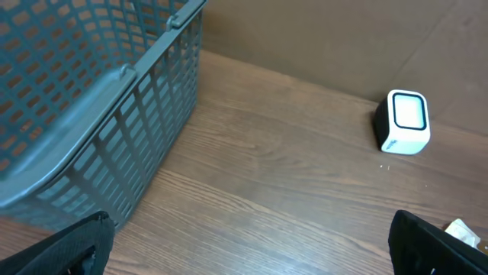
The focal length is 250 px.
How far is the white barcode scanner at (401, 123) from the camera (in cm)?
57.0
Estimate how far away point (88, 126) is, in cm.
21.5
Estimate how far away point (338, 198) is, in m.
0.495
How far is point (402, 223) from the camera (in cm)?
8.7
